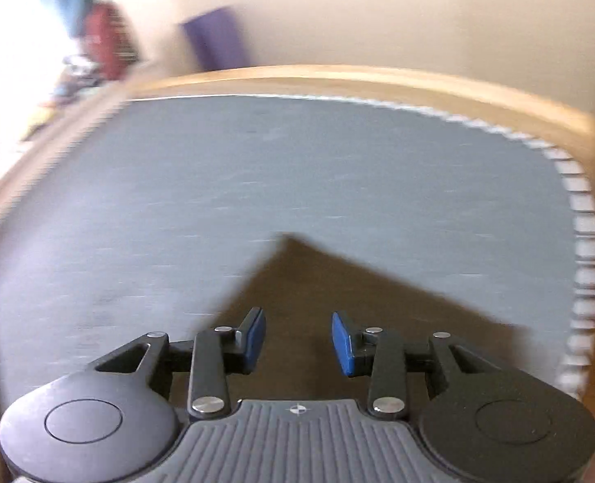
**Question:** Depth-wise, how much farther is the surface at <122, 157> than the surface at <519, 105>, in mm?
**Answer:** 354 mm

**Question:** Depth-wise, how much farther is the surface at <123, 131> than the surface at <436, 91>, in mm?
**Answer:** 462 mm

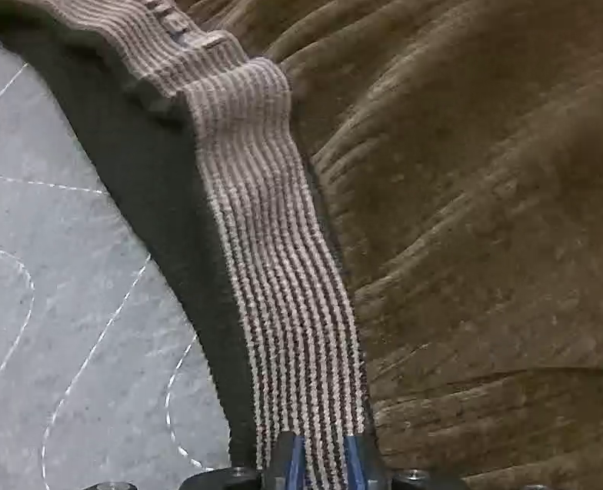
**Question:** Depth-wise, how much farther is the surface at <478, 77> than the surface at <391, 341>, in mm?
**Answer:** 37 mm

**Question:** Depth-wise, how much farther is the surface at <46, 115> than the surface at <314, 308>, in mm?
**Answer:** 64 mm

